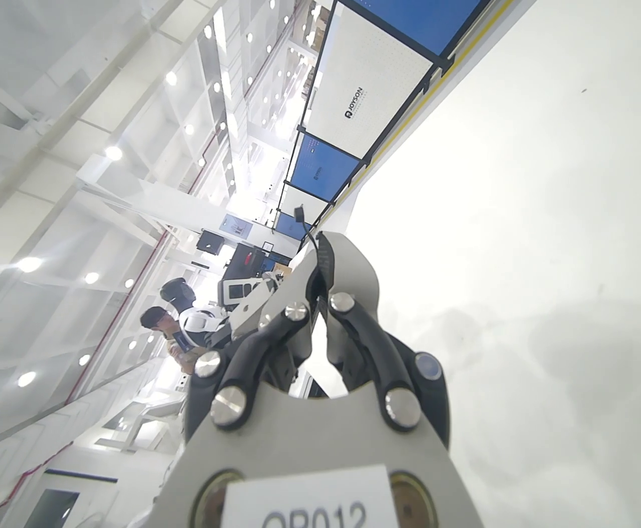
1. Report the depth value at the spot at pixel <307, 40>. A rough figure will do.
17 feet.
2. Find the depth of the spot at pixel <248, 113>. A rough figure will do.
17 feet.
3. How far is the spot at pixel <160, 279> from where the picture was taken? A rough figure will do.
16 feet.
4. Looking at this photo, what's the depth of the spot at pixel <208, 67>? A rough figure will do.
13 feet.
5. How much farther away does the spot at pixel <82, 144> sit than the spot at pixel <496, 215>? A rough figure will do.
9 feet.
